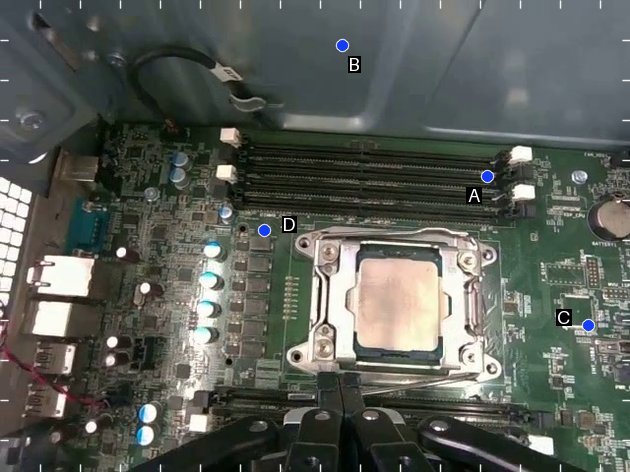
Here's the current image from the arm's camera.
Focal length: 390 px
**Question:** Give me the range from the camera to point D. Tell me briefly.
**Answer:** The depth is 8 inches.

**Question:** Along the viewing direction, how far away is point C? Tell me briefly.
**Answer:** 8 inches or so.

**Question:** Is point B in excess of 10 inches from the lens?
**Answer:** No.

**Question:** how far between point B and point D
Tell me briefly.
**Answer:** Roughly 4 inches in a straight line.

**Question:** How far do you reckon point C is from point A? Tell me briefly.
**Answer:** I'd say 4 inches.

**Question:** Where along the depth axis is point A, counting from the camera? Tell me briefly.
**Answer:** About 8 inches.

